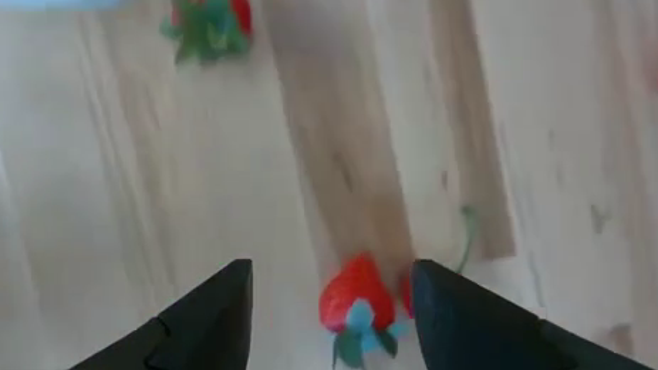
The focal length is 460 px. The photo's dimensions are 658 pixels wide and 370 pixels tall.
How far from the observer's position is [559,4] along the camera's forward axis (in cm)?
20.5

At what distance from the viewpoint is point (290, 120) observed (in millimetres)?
205

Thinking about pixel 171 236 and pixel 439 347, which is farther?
pixel 171 236

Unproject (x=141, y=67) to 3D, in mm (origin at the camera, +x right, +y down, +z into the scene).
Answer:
(-85, -53, 204)

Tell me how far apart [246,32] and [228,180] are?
65 mm

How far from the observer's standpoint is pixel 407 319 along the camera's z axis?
20.9 cm

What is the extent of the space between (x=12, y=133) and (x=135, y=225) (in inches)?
2.85

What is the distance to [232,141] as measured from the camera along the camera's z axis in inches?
8.08

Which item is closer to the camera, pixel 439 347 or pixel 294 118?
pixel 439 347

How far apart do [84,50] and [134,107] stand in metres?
0.034

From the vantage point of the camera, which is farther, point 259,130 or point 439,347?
point 259,130

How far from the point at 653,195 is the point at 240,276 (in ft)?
0.644

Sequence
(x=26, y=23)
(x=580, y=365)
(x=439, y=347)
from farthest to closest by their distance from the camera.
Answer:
(x=26, y=23), (x=439, y=347), (x=580, y=365)

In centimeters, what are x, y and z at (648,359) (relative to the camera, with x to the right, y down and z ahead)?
(14.2, 7.8, 21.0)

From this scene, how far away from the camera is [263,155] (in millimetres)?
206

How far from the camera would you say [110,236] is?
0.678 feet

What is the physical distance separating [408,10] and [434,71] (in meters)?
0.029

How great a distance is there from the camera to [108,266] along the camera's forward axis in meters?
0.207

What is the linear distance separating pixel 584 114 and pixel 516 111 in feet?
0.096

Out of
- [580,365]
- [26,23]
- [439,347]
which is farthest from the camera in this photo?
[26,23]

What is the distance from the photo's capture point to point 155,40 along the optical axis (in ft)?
0.667

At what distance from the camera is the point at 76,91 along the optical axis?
20.4 centimetres

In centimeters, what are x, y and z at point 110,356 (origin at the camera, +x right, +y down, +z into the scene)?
(-3.0, 2.3, 5.9)
